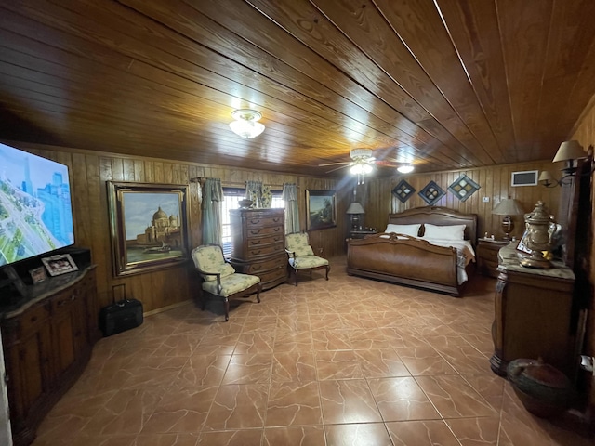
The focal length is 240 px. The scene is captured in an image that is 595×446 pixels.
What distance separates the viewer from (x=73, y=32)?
1.05 meters

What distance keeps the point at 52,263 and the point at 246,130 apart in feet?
7.57

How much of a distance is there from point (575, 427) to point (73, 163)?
5186 millimetres

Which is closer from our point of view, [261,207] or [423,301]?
[423,301]

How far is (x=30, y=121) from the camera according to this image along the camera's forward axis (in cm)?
208

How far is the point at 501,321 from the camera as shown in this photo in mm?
2105

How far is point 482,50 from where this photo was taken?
1.22 metres

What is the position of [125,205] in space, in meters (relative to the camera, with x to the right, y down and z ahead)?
(-2.36, -0.24, 3.32)

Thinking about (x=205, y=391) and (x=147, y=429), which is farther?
(x=205, y=391)

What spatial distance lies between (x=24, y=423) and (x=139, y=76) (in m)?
2.38

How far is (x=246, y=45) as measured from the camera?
1157mm

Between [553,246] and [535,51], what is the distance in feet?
6.00

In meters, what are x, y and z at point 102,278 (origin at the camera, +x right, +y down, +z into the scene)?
(-2.57, 0.73, 3.17)

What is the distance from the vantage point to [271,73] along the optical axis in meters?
1.40

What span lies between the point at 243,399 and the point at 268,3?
98.7 inches

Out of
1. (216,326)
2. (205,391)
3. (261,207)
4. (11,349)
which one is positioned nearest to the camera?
(11,349)

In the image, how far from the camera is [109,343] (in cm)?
280

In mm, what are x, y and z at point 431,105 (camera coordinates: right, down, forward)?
(1059, -927, 1899)

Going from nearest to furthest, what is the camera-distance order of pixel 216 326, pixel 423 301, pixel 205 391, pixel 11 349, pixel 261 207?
1. pixel 11 349
2. pixel 205 391
3. pixel 216 326
4. pixel 423 301
5. pixel 261 207

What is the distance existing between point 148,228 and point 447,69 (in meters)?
3.86

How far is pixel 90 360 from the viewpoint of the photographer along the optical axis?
2.51 metres

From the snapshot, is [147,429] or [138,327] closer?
[147,429]

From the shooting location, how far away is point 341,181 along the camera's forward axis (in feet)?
22.3
